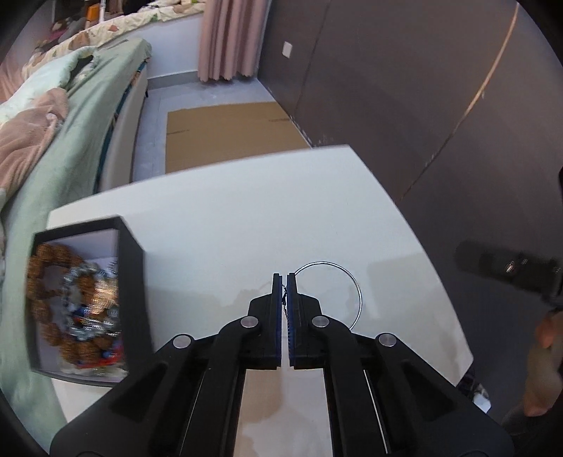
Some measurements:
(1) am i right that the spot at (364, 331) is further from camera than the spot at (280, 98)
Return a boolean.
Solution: false
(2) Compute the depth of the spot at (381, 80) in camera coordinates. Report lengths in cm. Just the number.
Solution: 52.9
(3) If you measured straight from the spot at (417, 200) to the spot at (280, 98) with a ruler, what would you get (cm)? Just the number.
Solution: 100.9
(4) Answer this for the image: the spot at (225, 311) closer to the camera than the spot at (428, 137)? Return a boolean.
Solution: true
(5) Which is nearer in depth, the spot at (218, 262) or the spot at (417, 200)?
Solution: spot at (218, 262)
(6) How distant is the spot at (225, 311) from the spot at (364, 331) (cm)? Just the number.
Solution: 12.2
